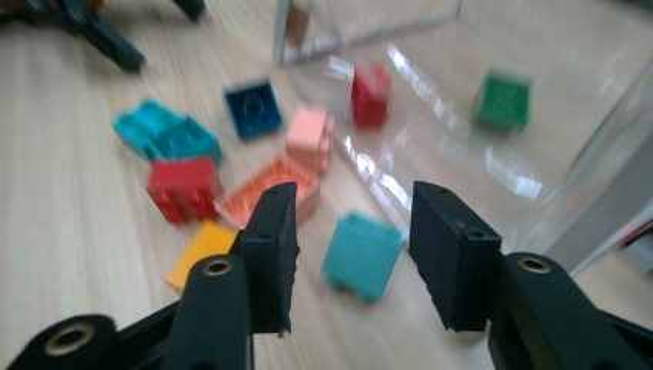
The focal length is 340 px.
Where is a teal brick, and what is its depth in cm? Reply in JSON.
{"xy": [361, 255], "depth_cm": 15.7}
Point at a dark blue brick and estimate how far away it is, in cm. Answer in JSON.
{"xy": [254, 108], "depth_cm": 22.8}
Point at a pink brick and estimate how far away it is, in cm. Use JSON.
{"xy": [308, 137], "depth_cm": 19.1}
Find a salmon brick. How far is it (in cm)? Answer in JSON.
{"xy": [245, 198], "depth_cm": 17.9}
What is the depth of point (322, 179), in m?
0.21
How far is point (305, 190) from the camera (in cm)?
18.3
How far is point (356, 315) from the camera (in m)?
0.17
